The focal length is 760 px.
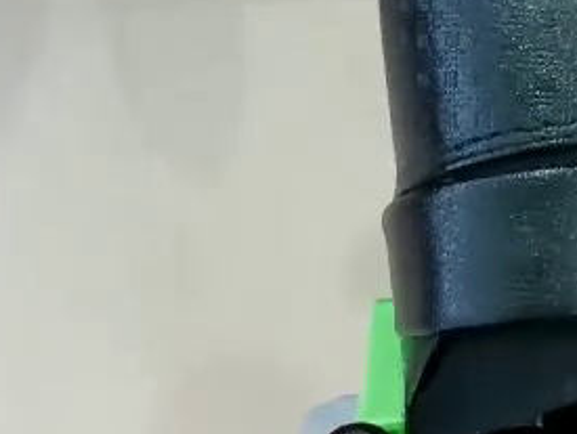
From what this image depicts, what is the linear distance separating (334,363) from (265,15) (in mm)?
183

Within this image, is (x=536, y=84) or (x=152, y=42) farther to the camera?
(x=152, y=42)

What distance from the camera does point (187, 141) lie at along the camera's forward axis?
0.398m

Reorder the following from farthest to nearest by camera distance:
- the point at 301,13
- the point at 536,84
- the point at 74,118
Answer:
the point at 74,118 → the point at 301,13 → the point at 536,84

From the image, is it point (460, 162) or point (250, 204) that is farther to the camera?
point (250, 204)

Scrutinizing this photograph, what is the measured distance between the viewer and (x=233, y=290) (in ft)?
1.316

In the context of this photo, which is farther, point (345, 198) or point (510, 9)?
point (345, 198)

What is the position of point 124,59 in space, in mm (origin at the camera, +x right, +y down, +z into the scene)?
(-90, -83, 402)

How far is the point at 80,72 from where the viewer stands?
1.340 ft

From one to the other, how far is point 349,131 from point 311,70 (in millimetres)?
36

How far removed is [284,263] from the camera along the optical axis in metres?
0.394

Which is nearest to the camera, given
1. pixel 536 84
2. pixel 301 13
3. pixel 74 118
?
pixel 536 84

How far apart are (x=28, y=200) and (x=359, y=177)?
0.627 ft

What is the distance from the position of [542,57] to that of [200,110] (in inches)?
12.24

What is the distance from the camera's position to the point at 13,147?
0.423 m

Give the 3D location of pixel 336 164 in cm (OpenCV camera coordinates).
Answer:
(2.4, -2.6, 38.2)

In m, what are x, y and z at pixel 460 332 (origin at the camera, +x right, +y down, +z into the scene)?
(0.023, 0.016, 0.103)

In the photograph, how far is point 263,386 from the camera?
1.325 ft

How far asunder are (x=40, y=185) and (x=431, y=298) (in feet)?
1.167

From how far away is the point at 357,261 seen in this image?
1.263 feet

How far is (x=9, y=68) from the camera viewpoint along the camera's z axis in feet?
1.373

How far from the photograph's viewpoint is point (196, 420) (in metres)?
0.415

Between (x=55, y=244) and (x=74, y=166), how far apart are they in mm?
46
